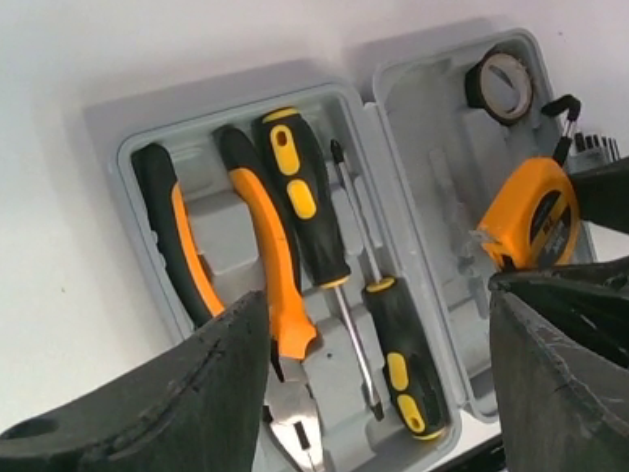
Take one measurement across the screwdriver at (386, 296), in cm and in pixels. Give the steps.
True size ≈ 15.4 cm
Opposite edges: (339, 143), (431, 439)
Size in pixels = sqrt((431 - 339)^2 + (439 - 143)^2) = 310 px
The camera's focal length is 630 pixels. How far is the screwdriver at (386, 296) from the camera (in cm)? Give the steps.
Depth = focal length * true size / size in pixels = 630 * 15.4 / 310 = 31.3 cm
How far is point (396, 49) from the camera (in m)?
0.345
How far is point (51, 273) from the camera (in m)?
0.254
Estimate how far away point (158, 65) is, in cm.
27.9
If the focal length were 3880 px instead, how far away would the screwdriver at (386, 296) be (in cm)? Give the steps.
Depth = focal length * true size / size in pixels = 3880 * 15.4 / 310 = 192.7 cm
